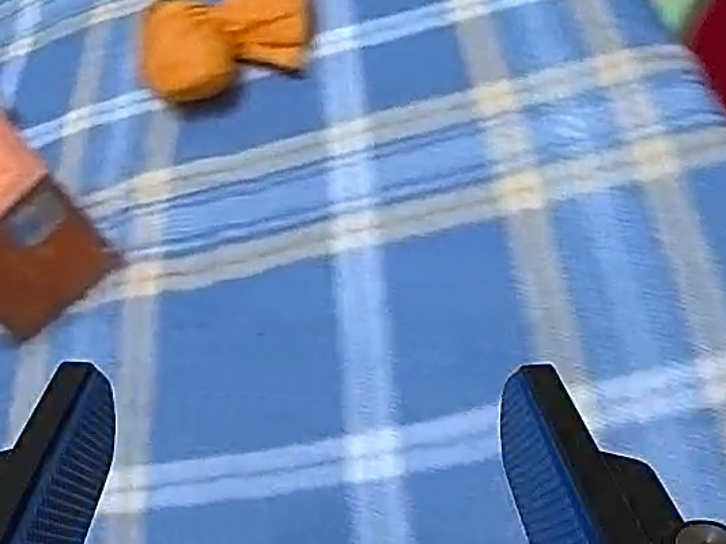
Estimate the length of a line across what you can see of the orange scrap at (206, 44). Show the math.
True span ≈ 6.3 cm
Edges: (140, 60), (313, 21)
Span in the image = √((313 - 140)² + (60 - 21)²) = 177 px
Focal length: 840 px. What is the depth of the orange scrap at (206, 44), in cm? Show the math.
Distance from the camera = focal length · true span / span in the image = 840 · 6.3 / 177 = 29.9 cm
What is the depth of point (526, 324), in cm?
20.1
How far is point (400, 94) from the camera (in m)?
0.27
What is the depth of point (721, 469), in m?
0.16
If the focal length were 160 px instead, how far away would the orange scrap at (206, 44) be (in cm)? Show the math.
Distance from the camera = focal length · true span / span in the image = 160 · 6.3 / 177 = 5.7 cm
